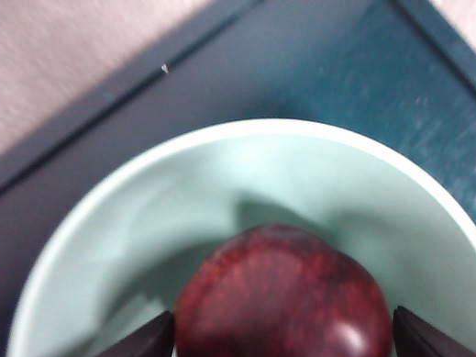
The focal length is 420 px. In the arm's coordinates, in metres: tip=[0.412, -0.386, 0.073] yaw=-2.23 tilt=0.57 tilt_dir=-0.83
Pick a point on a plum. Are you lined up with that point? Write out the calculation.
Plum: pixel (283, 331)
Going straight down, the gripper lands at: (288, 321)
Gap right in the image ≈ -0.004 m
Gap up in the image ≈ -0.001 m
Image right, in the arm's axes = (cos(yaw), sin(yaw)) = (cos(-2.23), sin(-2.23)) = (-0.612, -0.790)
Image up, in the arm's axes = (-sin(yaw), cos(yaw)) = (0.790, -0.612)
Move = gap right × image right + gap up × image up = -0.004 × (-0.612, -0.790) + (-0.001) × (0.790, -0.612) = (0.002, 0.004) m
Goal = tip + move = (0.412, -0.386) + (0.002, 0.004) = (0.414, -0.382) m
Distance to move = √(0.002² + 0.004²) = 0.004 m
Lined up (within 0.02 m)? 0.004 < 0.02, so yes
